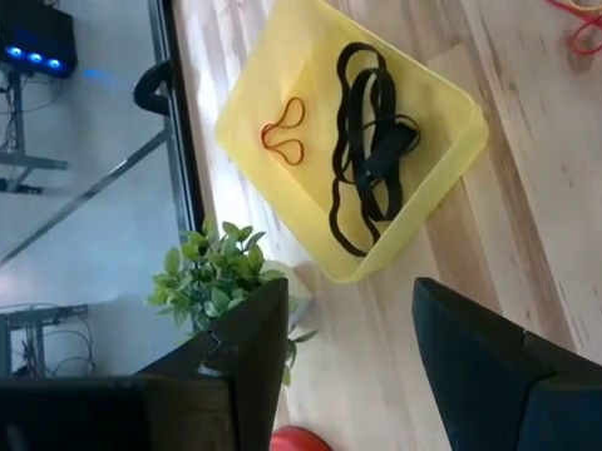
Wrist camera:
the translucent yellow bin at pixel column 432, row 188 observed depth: 318 millimetres
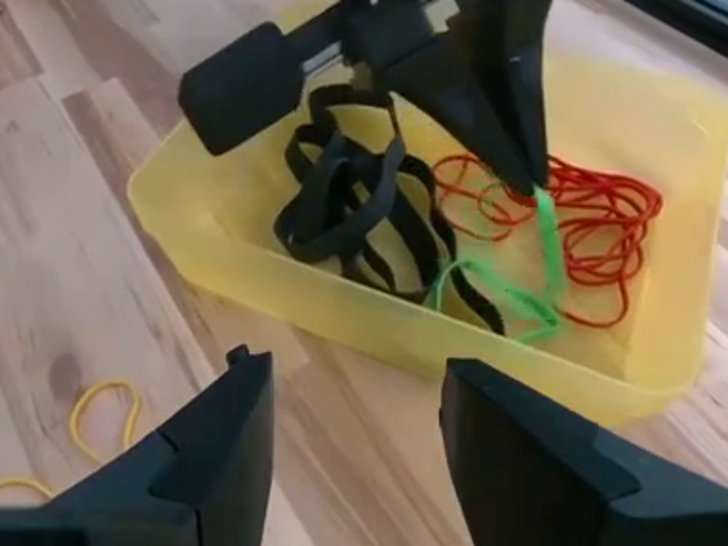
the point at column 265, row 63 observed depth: 222 millimetres
